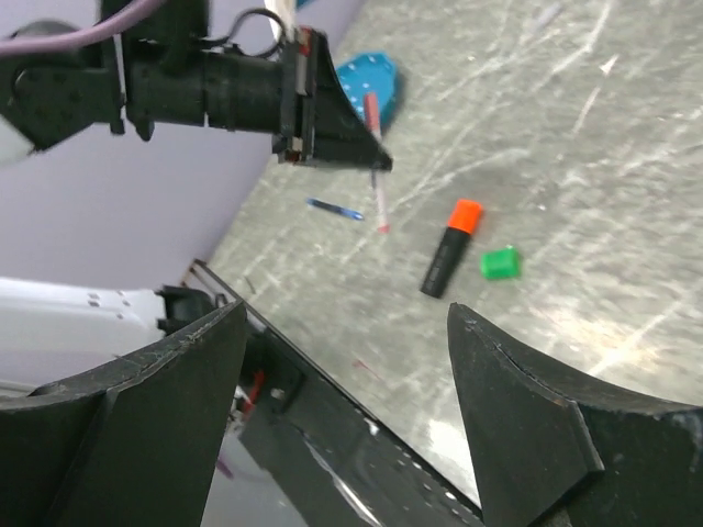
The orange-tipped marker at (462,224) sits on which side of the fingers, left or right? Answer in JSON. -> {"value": "right"}
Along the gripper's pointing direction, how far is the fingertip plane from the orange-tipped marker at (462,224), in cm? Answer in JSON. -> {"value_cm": 23}
